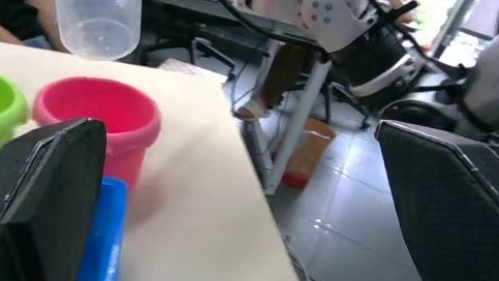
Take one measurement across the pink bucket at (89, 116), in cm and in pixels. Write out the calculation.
Actual size ~ 10.9 cm
Edge pixels: (41, 91), (149, 147)
Size in the image = sqrt((149 - 41)**2 + (147 - 91)**2) = 122 px
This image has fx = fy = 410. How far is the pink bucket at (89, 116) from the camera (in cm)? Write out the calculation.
Depth = focal length * actual size / size in the image = 410 * 10.9 / 122 = 36.6 cm
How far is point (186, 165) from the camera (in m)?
0.48
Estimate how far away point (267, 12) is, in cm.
38.1
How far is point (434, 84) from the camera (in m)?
0.36
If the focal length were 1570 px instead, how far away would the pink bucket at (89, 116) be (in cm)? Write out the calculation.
Depth = focal length * actual size / size in the image = 1570 * 10.9 / 122 = 140.3 cm
